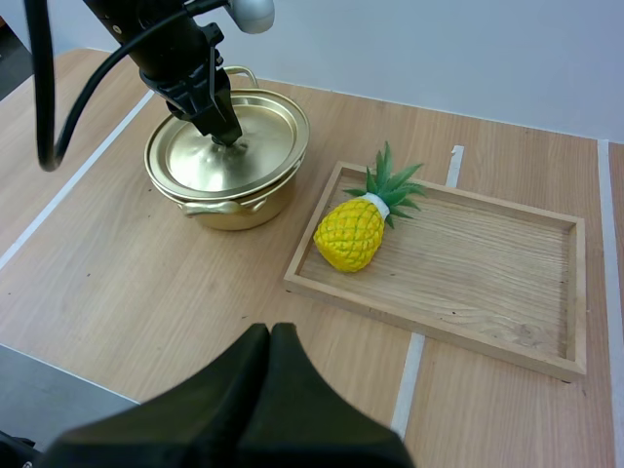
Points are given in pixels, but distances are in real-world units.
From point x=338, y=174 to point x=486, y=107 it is 0.220 meters.
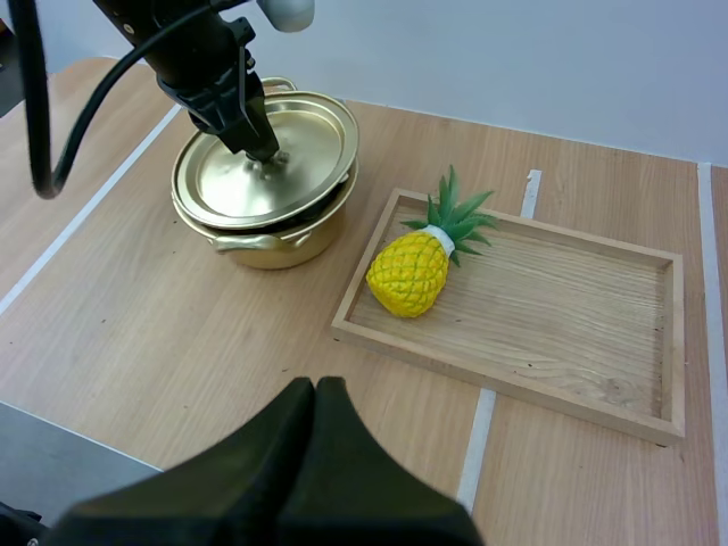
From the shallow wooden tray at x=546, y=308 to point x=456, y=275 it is 0.080 meters.
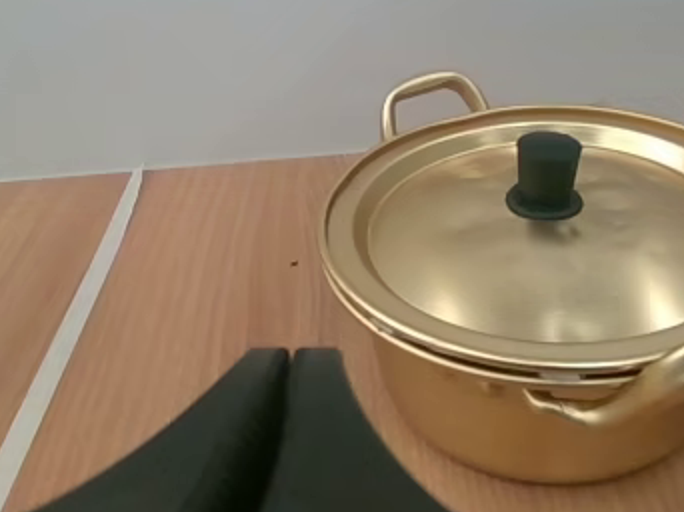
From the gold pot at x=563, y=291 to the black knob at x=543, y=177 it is 0.044 meters.
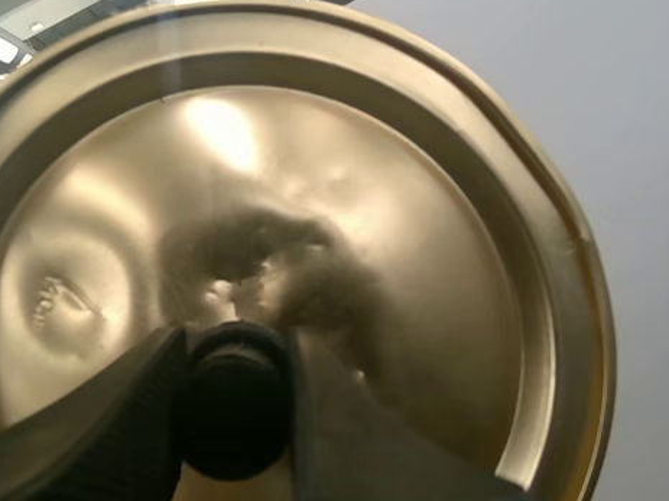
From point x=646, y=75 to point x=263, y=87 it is 0.474 meters.
